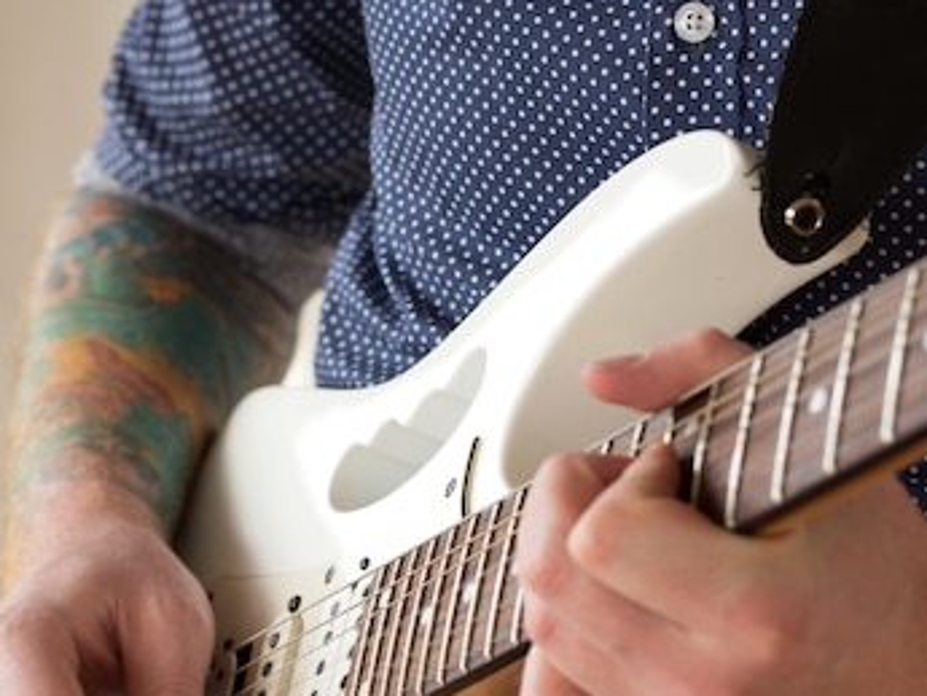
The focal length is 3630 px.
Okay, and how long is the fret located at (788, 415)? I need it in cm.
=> Approximately 5.0 centimetres.
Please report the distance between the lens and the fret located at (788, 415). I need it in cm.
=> Approximately 102.1 centimetres.
